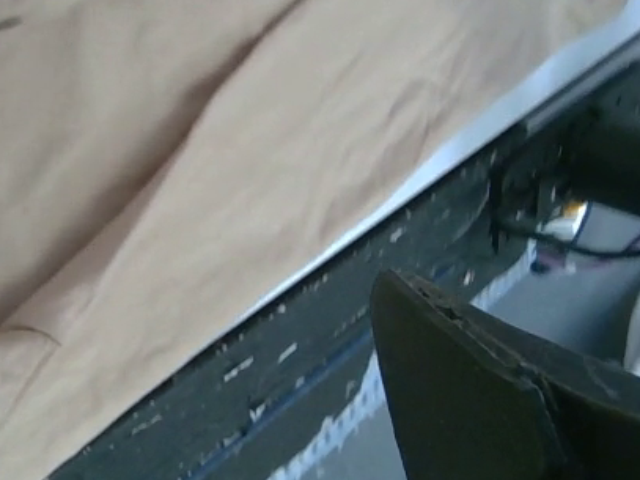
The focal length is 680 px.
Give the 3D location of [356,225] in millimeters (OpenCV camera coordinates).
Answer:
(16, -7, 345)

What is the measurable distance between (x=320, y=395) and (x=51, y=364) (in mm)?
189

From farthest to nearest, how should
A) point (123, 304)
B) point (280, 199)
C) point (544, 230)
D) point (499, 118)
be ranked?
point (544, 230) > point (499, 118) > point (280, 199) > point (123, 304)

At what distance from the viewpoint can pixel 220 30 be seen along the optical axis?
245mm

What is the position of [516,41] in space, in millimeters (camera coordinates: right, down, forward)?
(109, -113, 403)

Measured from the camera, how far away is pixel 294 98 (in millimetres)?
285

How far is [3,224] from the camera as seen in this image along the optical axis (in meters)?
0.207

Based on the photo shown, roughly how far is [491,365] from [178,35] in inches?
6.87

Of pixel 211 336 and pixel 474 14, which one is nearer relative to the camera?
pixel 211 336

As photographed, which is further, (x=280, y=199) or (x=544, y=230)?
(x=544, y=230)

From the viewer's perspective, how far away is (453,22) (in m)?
0.351

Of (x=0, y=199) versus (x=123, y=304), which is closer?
(x=0, y=199)

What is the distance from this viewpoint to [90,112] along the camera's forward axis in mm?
216

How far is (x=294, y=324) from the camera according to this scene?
356 mm

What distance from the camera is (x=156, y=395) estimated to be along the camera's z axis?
0.977ft

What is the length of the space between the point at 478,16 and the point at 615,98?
8.34 inches

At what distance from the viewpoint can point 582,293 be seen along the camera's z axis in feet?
2.145

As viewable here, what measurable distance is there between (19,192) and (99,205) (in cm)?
3.2

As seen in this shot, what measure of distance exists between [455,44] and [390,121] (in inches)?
2.26

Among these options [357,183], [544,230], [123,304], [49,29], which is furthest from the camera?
[544,230]

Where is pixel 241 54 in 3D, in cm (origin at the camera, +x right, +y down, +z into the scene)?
(-3.1, -7.2, 25.7)

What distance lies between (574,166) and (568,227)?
70 millimetres

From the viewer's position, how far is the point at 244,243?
29.4cm
